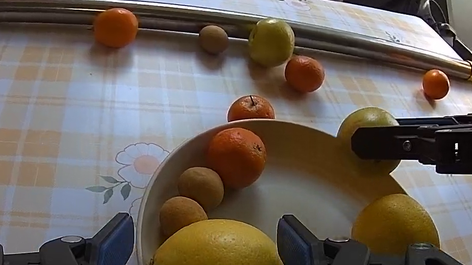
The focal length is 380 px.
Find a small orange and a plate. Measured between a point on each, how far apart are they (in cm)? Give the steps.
Small orange: pixel (115, 25), depth ≈ 32.0 cm
Plate: pixel (305, 181), depth ≈ 26.8 cm
Difference in the image plane ≈ 19.9 cm
Depth difference = 32.0 - 26.8 = 5.2 cm
Straight-line distance = sqrt(difference in the image plane^2 + depth difference^2) = sqrt(19.9^2 + 5.2^2) = 20.6 cm
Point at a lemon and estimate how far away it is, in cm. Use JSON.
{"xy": [393, 222], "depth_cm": 19.5}
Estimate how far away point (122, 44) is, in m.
0.330
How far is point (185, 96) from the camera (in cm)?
31.3
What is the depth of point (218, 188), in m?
0.220
